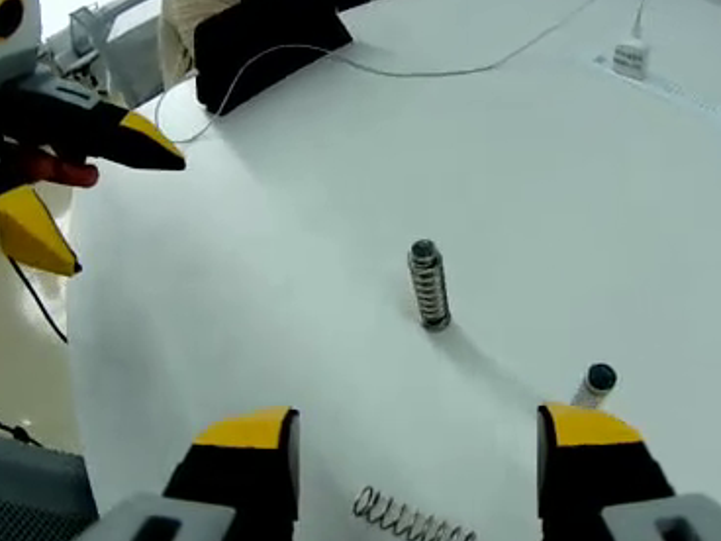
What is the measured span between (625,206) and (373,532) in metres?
0.244

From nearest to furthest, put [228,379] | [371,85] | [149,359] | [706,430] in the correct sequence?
[706,430]
[228,379]
[149,359]
[371,85]

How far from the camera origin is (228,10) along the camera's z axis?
14.33 inches

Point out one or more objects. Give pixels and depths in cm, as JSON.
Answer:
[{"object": "bare pin", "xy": [592, 383], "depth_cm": 11.9}, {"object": "loose spring", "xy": [412, 524], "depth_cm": 15.1}]

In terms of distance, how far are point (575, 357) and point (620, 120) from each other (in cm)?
23.5

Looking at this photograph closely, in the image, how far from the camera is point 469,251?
9.47 inches

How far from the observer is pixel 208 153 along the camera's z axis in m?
0.394

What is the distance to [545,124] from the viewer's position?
11.97 inches

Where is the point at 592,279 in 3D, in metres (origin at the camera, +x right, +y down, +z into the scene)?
(0.129, 0.008, 0.206)

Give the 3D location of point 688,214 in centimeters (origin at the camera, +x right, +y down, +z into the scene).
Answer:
(21.9, -3.1, 21.1)

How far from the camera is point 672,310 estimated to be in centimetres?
17.8

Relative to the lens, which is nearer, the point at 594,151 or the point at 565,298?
the point at 565,298

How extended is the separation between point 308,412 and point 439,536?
8.8 cm

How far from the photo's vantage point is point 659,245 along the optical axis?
20.5cm

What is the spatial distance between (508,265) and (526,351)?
56 millimetres

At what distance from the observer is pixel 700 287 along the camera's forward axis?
17.9 centimetres

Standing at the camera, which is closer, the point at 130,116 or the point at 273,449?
the point at 273,449

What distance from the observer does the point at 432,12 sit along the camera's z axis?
1.806 ft
